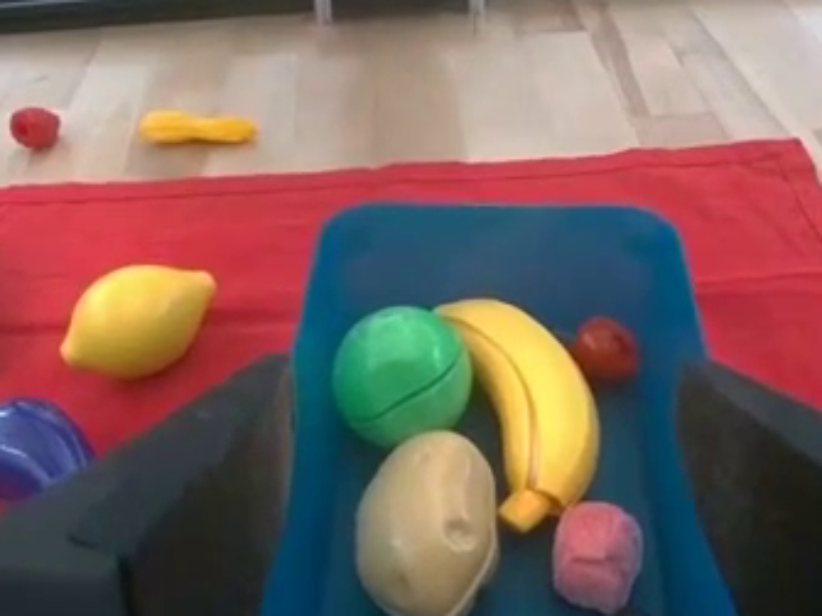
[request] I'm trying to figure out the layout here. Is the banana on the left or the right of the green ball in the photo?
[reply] Right.
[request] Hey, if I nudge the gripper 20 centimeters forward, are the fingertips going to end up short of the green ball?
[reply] No.
